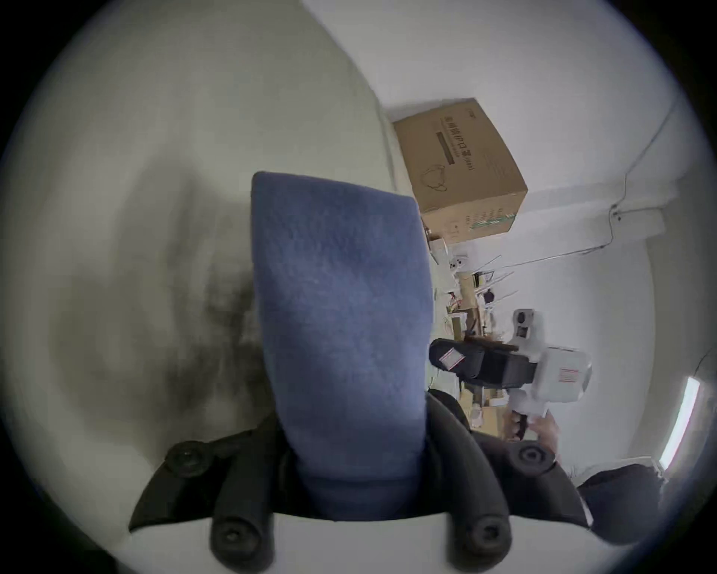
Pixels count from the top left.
### Estimate how far the spot at 536,204 lies from the spot at 263,111 in the physical scene. No need to be exact. Tell me briefly.
My estimate is 2.70 metres.

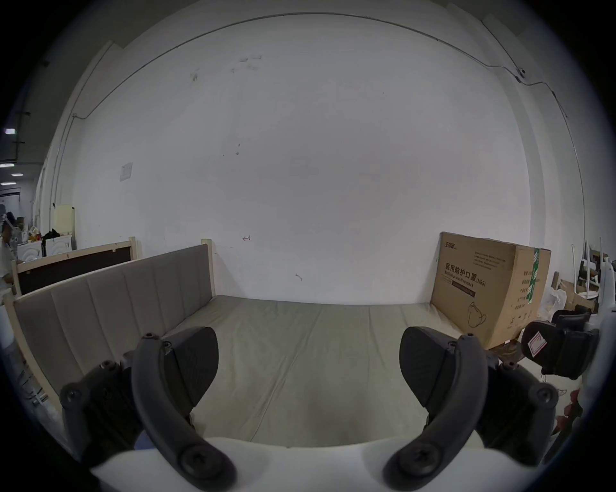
### Estimate how far the spot at 247,215 lies from the spot at 306,184 in the physical scene. No need to be exact. Tell me briefly.
My estimate is 0.40 metres.

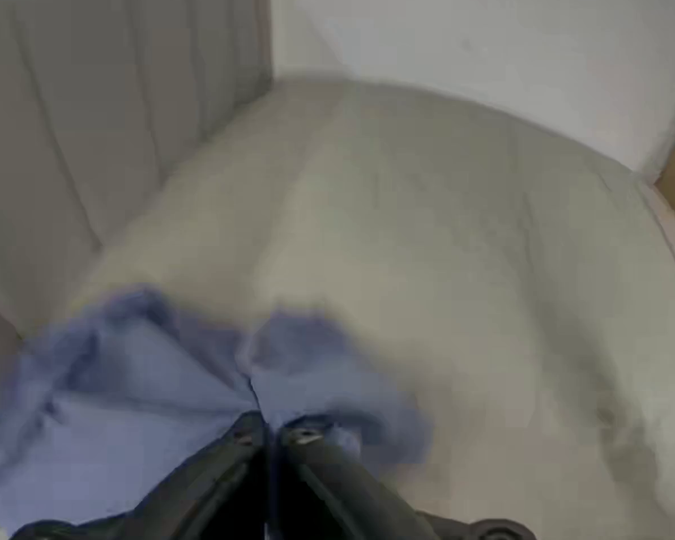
### Estimate how far the spot at 78,236 lies from the spot at 449,473 in the physical scene. No need to be exact. Tell me briefly.
My estimate is 0.44 metres.

